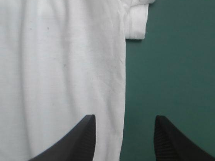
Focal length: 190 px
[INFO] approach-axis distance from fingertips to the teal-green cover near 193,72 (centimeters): 14.6
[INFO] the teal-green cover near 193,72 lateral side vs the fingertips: right
